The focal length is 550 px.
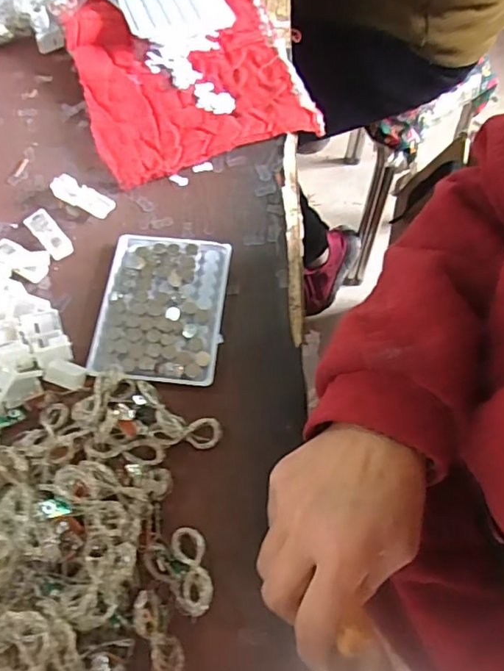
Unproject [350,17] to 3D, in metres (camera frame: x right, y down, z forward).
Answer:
(0.134, -0.435, 0.747)

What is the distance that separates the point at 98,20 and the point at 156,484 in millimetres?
484

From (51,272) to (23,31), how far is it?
0.300 metres

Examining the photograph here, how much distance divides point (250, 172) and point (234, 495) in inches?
11.51

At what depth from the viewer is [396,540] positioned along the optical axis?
0.919 feet

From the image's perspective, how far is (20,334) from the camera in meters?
0.413

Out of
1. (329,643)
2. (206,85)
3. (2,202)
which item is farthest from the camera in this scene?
(206,85)

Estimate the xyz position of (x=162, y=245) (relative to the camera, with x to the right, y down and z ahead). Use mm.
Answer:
(-75, -76, 457)

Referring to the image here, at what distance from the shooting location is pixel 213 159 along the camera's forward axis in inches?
19.89

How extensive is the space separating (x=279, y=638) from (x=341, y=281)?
3.113ft

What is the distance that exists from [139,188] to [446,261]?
0.923ft

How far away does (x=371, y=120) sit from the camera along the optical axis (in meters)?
0.882

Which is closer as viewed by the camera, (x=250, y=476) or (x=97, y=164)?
(x=250, y=476)

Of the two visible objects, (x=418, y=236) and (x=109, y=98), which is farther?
(x=109, y=98)

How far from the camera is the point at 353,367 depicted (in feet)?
1.024

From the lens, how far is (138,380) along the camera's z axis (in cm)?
39.9

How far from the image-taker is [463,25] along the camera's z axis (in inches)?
30.12

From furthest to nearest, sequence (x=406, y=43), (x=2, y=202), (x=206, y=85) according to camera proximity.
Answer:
(x=406, y=43) → (x=206, y=85) → (x=2, y=202)

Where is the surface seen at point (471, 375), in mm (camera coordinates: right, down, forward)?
(120, 22, 301)

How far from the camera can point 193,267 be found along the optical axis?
1.475 feet

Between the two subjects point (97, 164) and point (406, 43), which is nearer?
point (97, 164)

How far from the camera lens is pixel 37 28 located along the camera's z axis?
57.0 centimetres

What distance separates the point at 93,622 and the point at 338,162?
1.376 m
